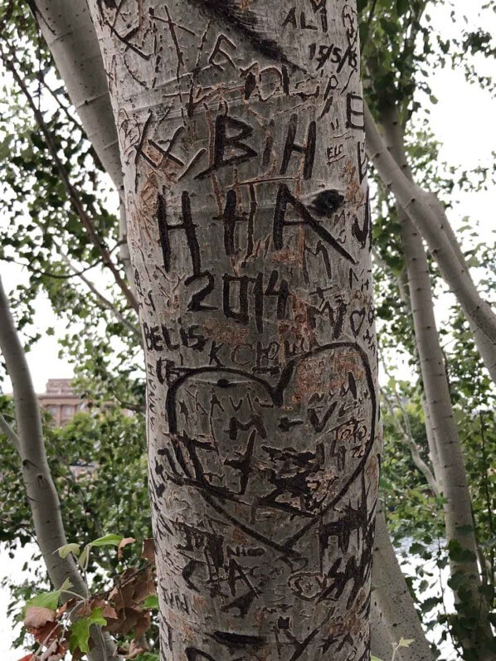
distance from camera to the green leaf at (x=85, y=630) (centimeters) = 136.7
real distance the green leaf at (x=85, y=630) to the carved heart shape at (x=278, y=458) (centimeters) = 54.2
sensor-to-carved heart shape at (x=278, y=458) distance (centimeters) = 101.6
depth of the point at (x=313, y=540) (centimeters) = 103.3
camera depth of the point at (x=315, y=433) (centimeters) = 102.2
